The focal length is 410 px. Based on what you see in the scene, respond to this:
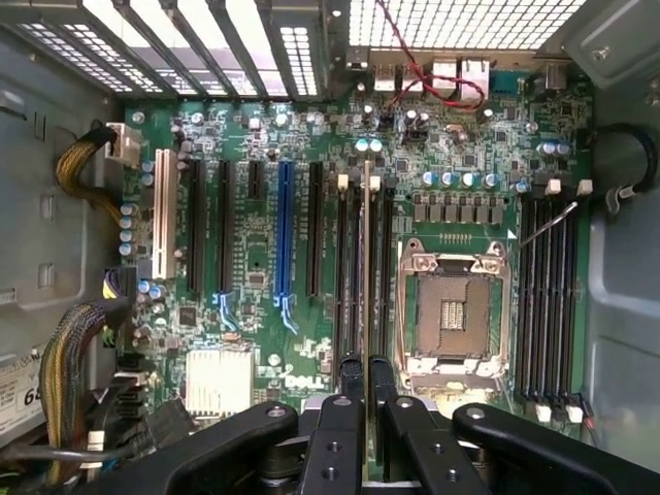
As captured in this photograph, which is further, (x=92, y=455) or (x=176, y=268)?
(x=176, y=268)

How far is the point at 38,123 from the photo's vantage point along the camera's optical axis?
214 millimetres

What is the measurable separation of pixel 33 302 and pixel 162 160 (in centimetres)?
11.3

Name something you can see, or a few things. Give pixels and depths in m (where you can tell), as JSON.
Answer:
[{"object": "processor socket", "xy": [451, 316], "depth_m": 0.276}, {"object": "ram", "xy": [365, 259]}]

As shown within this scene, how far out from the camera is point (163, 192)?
10.53 inches

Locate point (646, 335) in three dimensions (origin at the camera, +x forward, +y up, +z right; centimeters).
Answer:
(22.4, -4.7, 17.7)

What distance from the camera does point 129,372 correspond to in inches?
11.06

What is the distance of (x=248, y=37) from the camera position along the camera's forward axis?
0.641 feet

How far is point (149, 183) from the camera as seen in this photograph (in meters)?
0.273

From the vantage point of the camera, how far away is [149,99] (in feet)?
0.921

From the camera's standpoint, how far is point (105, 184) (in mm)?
273

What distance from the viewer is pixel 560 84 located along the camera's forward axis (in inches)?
9.84

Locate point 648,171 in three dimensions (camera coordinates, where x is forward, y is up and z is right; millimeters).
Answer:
(222, 45, 177)

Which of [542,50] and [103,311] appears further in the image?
[542,50]

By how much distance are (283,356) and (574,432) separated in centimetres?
20.7

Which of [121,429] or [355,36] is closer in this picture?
[355,36]

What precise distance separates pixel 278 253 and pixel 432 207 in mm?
107

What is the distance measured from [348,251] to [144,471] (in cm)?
21.0
